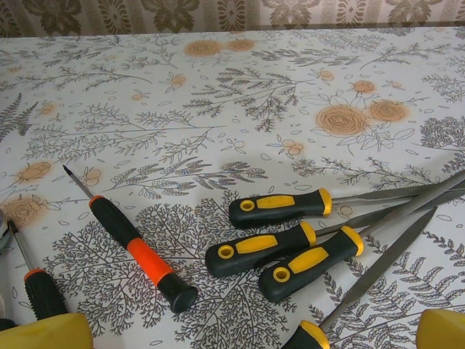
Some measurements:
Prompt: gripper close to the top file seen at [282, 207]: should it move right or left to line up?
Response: Right

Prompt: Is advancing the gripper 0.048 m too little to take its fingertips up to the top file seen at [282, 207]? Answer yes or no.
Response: Yes

